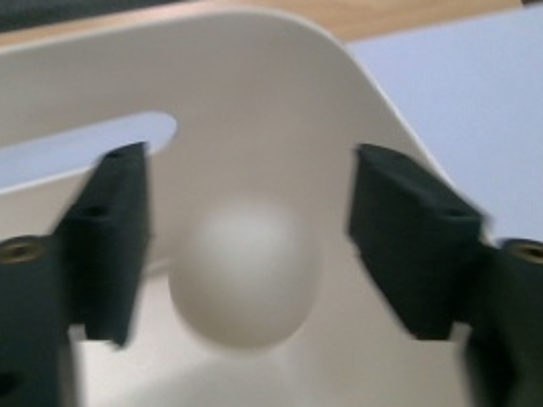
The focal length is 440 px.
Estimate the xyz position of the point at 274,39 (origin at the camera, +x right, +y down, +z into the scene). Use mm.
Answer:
(1, -52, 142)

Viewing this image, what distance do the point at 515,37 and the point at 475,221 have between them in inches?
14.91

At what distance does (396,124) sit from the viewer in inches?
4.66

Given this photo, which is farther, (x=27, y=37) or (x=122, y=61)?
(x=27, y=37)

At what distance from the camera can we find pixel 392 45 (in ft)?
1.195

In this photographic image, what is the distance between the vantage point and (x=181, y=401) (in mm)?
212

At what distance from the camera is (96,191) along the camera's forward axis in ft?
0.287

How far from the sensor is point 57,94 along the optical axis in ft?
0.427

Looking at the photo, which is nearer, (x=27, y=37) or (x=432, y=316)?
(x=432, y=316)

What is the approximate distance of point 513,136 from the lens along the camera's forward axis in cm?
33.6

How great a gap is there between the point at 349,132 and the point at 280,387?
0.473ft

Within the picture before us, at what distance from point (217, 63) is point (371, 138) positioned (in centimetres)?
5.6

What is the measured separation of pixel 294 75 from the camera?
5.87 inches

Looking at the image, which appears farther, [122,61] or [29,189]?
[29,189]

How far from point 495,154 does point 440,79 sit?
0.237ft

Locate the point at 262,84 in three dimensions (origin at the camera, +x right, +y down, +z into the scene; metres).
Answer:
(-0.004, -0.042, 0.156)

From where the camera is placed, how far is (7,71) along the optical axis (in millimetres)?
118

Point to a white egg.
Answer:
[246, 278]
